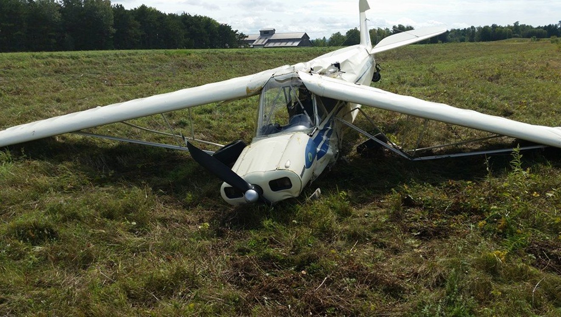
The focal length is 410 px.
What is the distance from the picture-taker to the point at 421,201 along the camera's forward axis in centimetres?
577

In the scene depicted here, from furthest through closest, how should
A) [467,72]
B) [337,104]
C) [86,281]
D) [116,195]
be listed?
[467,72] > [337,104] > [116,195] > [86,281]

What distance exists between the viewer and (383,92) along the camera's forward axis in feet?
24.7

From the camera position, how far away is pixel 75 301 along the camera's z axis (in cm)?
396

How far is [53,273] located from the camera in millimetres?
4414

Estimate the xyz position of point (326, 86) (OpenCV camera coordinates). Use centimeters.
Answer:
(80, -127, 729)

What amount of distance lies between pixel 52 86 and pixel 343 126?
507 inches

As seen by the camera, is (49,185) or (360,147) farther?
(360,147)

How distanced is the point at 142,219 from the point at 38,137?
3.96m

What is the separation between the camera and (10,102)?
1307 centimetres

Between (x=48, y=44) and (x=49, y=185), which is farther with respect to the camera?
(x=48, y=44)

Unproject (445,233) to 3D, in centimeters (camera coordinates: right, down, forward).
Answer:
(198, 90, 496)

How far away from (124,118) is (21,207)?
8.33ft

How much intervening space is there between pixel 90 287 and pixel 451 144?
6.12 metres

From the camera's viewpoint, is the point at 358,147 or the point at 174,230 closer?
the point at 174,230

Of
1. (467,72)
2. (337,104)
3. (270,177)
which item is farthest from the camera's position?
(467,72)

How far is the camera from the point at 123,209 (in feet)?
19.4

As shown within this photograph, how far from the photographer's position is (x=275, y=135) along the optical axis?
6465 millimetres

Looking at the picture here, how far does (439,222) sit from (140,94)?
39.4 ft

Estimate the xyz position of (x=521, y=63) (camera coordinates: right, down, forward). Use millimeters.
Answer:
(13220, -5218, 22688)

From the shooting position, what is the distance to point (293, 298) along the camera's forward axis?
155 inches

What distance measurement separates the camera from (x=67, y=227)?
5410 mm

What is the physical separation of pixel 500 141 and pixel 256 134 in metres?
4.73
